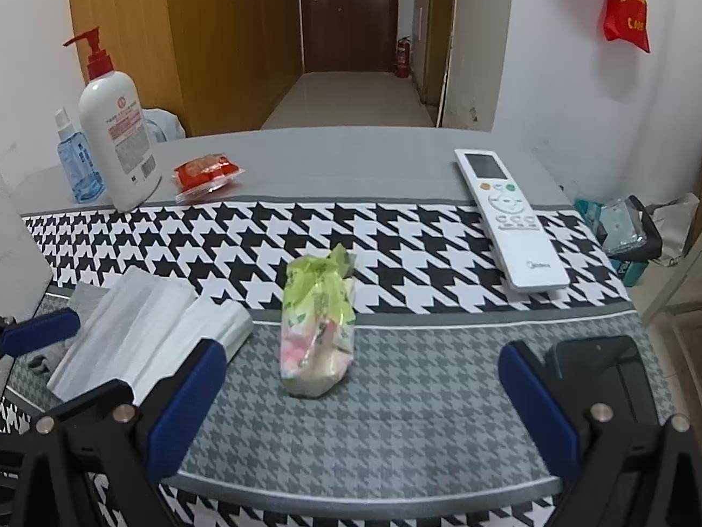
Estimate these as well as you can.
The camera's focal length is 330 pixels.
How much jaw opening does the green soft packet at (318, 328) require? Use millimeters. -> 38 mm
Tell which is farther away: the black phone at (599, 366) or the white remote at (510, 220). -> The white remote
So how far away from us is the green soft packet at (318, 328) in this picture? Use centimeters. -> 16.4 cm
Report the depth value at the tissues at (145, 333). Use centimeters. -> 16.7 cm
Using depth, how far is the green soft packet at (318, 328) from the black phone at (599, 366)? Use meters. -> 0.172 m
